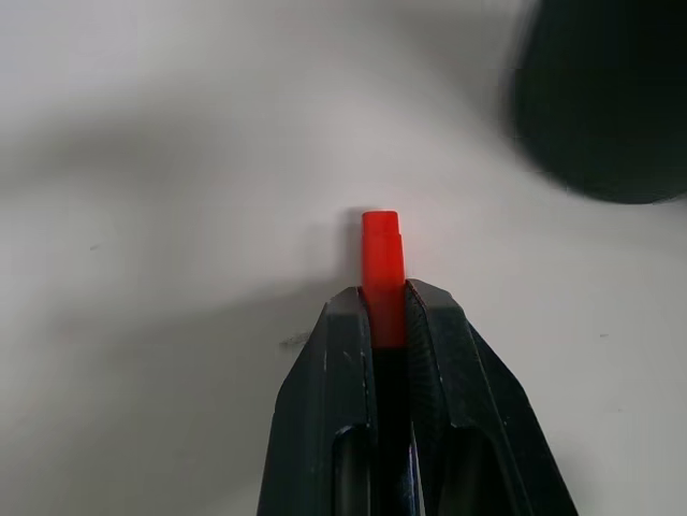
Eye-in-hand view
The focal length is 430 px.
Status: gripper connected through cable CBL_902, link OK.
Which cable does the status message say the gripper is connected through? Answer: The gripper is connected through cable CBL_902.
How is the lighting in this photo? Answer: The lighting is soft and somewhat dim, with blurry shadows on the pale surface.
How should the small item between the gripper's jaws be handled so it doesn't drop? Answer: Keep a steady, gentle grip
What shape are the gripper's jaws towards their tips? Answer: Tapered and angular
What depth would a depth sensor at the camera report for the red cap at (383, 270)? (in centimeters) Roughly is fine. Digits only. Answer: 10
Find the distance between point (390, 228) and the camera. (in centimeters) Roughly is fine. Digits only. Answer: 10
